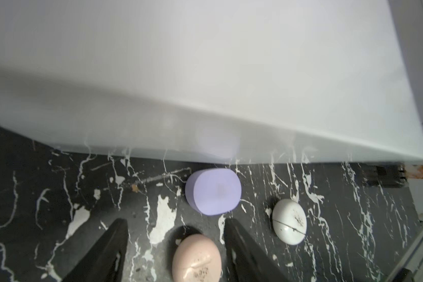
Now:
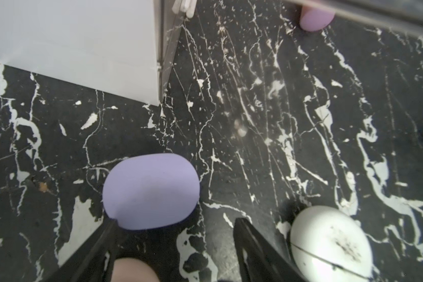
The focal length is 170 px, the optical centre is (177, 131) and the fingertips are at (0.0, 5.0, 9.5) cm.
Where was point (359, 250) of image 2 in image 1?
[302, 221]
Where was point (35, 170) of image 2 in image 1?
[128, 176]
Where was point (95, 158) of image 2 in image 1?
[169, 167]
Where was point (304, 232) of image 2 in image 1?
[281, 213]
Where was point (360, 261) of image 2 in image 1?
[303, 226]
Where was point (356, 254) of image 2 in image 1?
[301, 222]
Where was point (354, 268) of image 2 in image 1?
[300, 230]
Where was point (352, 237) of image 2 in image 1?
[300, 214]
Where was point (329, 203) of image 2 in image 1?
[288, 197]
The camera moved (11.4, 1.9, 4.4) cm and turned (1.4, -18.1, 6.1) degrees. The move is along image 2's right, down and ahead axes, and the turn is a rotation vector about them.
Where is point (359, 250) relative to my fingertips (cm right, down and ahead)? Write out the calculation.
In image 1: (302, 221)
Lens distortion: small
With the camera's turn undone = (302, 221) rotated by (-1.4, 18.1, -6.1) degrees = (434, 241)
Shift in x = 434 - 359 = 75 px
Pixels from centre = 434 - 177 = 257 px
Depth = (focal length * move right - pixels from centre * move ahead) / shift = (170 * 11.4 - 257 * 4.4) / 75 = (1938 - 1130.8) / 75 = 807.2 / 75 = 10.8 cm
Right of the camera: about 11.6 cm
Down from the camera: about 7.1 cm
From the fingertips = (right, down, depth) - fingertips = (11.6, 7.1, 10.8) - (0.0, 5.0, 9.5) = (11.6, 2.1, 1.3) cm
Between the fingers? no
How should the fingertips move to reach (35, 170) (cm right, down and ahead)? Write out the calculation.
In image 1: (128, 176)
Lens distortion: small
With the camera's turn undone = (128, 176) rotated by (-1.4, 18.1, -6.1) degrees = (188, 181)
Shift in x = 188 - 35 = 153 px
Pixels from centre = 188 - 177 = 11 px
Depth = (focal length * move right - pixels from centre * move ahead) / shift = (170 * 11.4 - 11 * 4.4) / 153 = (1938 - 48.4) / 153 = 1889.6 / 153 = 12.4 cm
Right of the camera: about -10.4 cm
Down from the camera: about 2.7 cm
From the fingertips = (right, down, depth) - fingertips = (-10.4, 2.7, 12.4) - (0.0, 5.0, 9.5) = (-10.4, -2.3, 2.9) cm
Between the fingers? no
